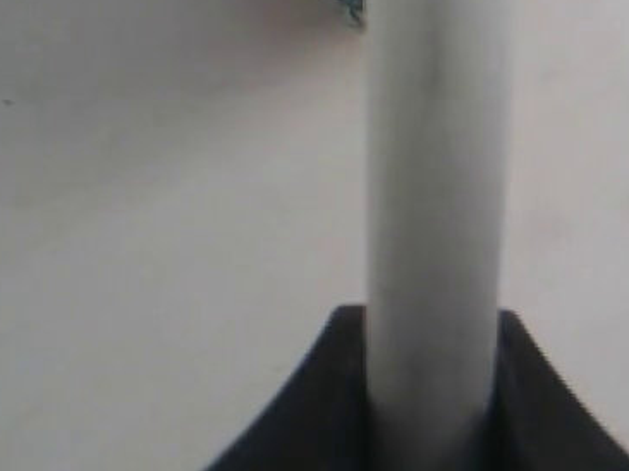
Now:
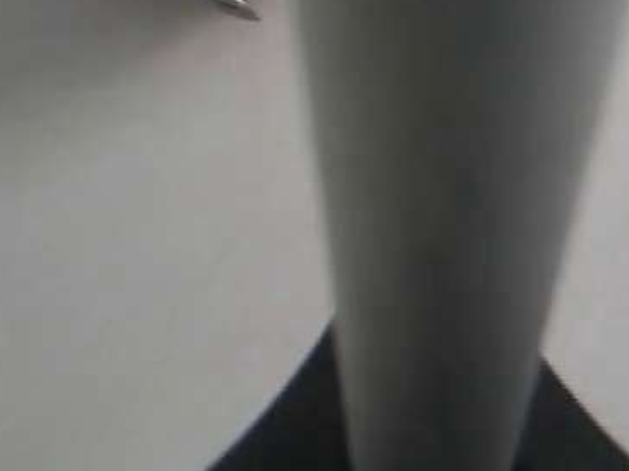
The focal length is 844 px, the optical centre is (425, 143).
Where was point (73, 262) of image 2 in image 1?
[212, 269]
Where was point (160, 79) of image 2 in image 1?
[296, 96]
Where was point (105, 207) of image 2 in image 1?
[243, 217]
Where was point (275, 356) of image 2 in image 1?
hidden
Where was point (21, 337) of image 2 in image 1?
[163, 342]
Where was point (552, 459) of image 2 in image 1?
on the gripper
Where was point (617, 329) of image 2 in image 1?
out of view
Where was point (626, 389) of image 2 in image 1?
out of view
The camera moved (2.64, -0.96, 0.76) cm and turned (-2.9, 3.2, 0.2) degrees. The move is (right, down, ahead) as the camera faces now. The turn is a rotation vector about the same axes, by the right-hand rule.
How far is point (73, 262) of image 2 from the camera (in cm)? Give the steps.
Match in image 1: (212, 269)
Lens distortion: small
Without the rotation = (212, 269) rotated by (2.9, -3.2, -0.2) degrees = (163, 228)
Disparity in x = 163 - 73 = 90 px
Pixels from centre = 163 - 425 = -262 px
Depth = (focal length * move right - pixels from centre * move ahead) / disparity = (844 * 2.64 - (-262) * 0.76) / 90 = (2228.16 - (-199.12)) / 90 = 2427.28 / 90 = 27.0 cm
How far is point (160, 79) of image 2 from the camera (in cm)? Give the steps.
Match in image 1: (296, 96)
Lens distortion: small
Without the rotation = (296, 96) rotated by (2.9, -3.2, -0.2) degrees = (246, 53)
Disparity in x = 246 - 160 = 86 px
Pixels from centre = 246 - 425 = -179 px
Depth = (focal length * move right - pixels from centre * move ahead) / disparity = (844 * 2.64 - (-179) * 0.76) / 86 = (2228.16 - (-136.04)) / 86 = 2364.2 / 86 = 27.5 cm
